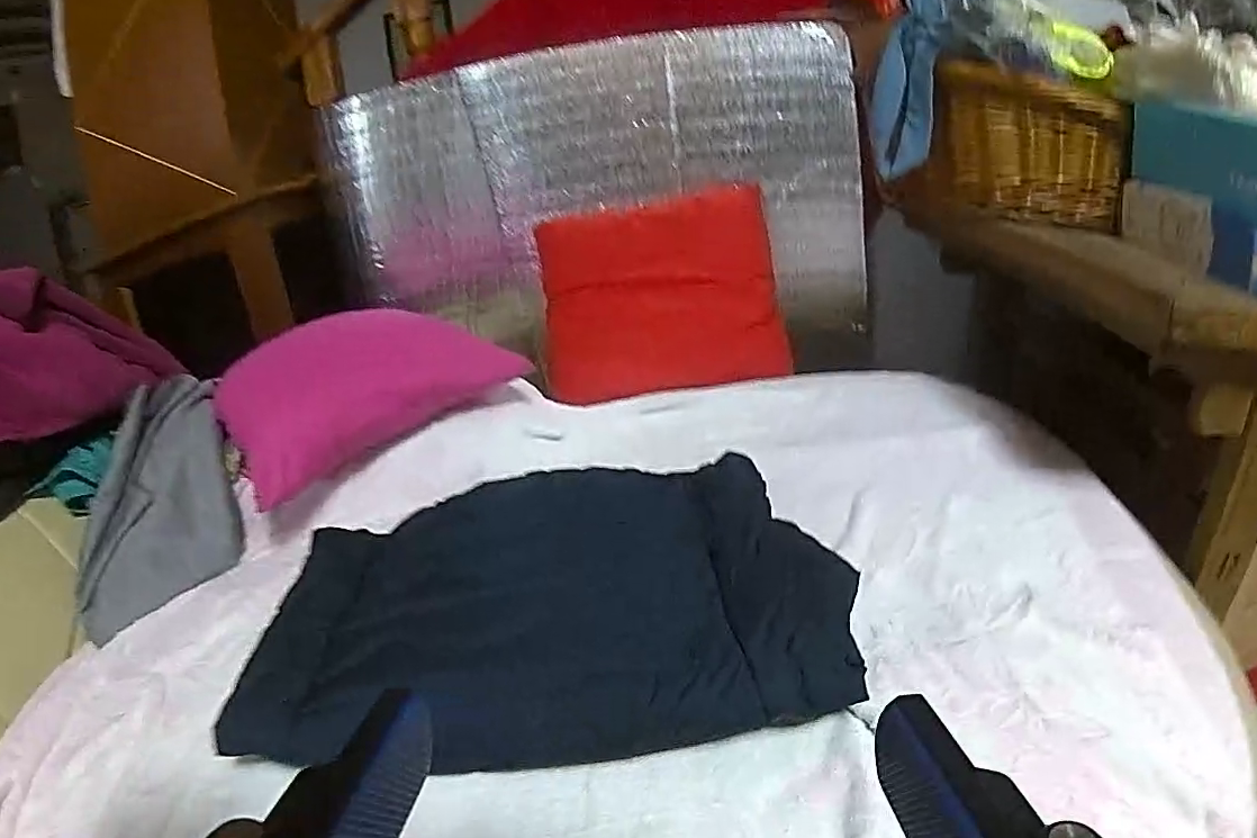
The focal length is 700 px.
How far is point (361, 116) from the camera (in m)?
1.060
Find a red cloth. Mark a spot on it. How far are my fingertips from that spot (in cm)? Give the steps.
Where the fingertips would meet: pixel (649, 698), depth ~ 12.9 cm
Red cloth: pixel (663, 296), depth ~ 109.7 cm
Ahead = object depth - fingertip depth = 109.7 - 12.9 = 96.8 cm
Right of the fingertips ~ 3.2 cm
Down from the fingertips ~ -37.9 cm
Straight-line distance = sqrt(ahead**2 + right**2 + down**2) = sqrt(96.8**2 + 3.2**2 + (-37.9)**2) = 104.0 cm
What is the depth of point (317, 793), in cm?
8.7
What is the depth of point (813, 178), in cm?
111.1
